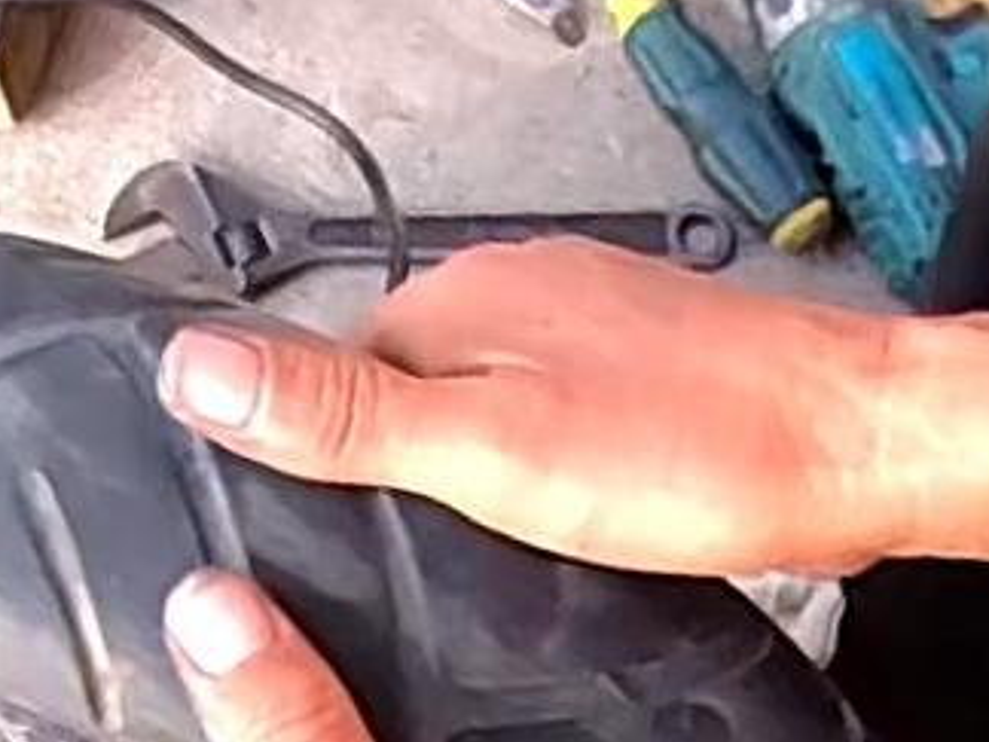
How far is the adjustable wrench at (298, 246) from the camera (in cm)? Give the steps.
Edge pixels: (106, 210), (730, 265)
Real span parallel to the image plane ~ 24.9 cm
Span in the image = sqrt((730 - 106)**2 + (265 - 210)**2) = 626 px
Focal length ~ 1850 px
Depth = focal length * real span / span in the image = 1850 * 24.9 / 626 = 73.6 cm
